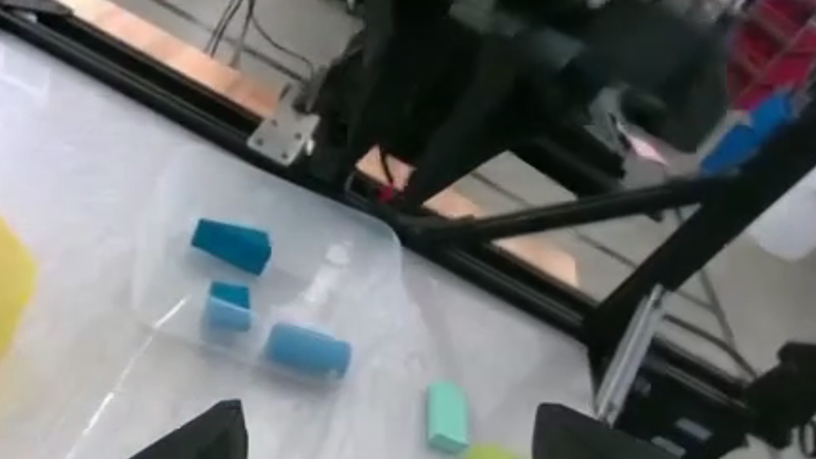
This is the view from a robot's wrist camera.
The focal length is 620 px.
Question: If this image were projected onto a thin screen and watched from in front of the screen, would the mint-teal block seen at (x=448, y=420) appear to the right or left of the small blue block seen at (x=232, y=241)? Answer in JSON.
Answer: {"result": "right"}

Question: Suppose the mint-teal block seen at (x=448, y=420) and the small blue block seen at (x=232, y=241) trade spots. Would the mint-teal block seen at (x=448, y=420) then be the one farther right in the image? Answer in JSON.
Answer: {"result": "no"}

